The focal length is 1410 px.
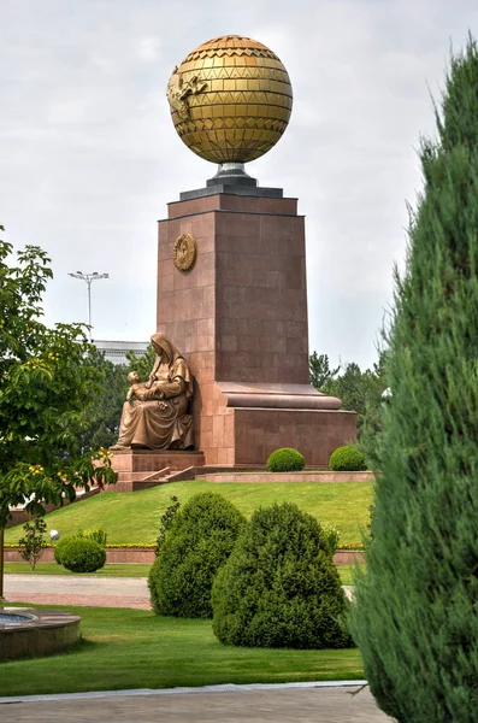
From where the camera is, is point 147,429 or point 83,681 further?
point 147,429

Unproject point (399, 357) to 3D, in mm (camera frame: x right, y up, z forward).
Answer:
(712, 19, 6285)

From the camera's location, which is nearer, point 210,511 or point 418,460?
point 418,460

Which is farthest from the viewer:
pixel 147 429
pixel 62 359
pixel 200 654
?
pixel 147 429

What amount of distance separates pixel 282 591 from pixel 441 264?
7993mm

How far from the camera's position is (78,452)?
1702cm

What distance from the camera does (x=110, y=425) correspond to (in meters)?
77.6

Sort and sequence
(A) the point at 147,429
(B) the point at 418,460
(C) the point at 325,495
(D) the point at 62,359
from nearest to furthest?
(B) the point at 418,460, (D) the point at 62,359, (C) the point at 325,495, (A) the point at 147,429

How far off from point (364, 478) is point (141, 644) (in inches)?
856

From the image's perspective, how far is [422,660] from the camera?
19.7ft

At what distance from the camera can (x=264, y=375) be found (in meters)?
44.8

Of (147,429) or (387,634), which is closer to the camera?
(387,634)

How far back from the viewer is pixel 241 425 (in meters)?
42.7

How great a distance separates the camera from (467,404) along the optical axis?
5.97m

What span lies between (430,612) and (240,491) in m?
31.2

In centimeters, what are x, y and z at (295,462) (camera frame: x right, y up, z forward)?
(160, -285, 4006)

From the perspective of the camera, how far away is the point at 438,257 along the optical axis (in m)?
6.20

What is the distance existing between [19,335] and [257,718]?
27.1 feet

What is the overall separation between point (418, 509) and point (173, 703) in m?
4.52

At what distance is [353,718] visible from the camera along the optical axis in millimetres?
9164

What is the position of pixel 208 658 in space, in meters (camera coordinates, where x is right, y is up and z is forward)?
(-0.28, -2.72, 12.95)

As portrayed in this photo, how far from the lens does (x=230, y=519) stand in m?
18.3

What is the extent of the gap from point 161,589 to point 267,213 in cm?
2806
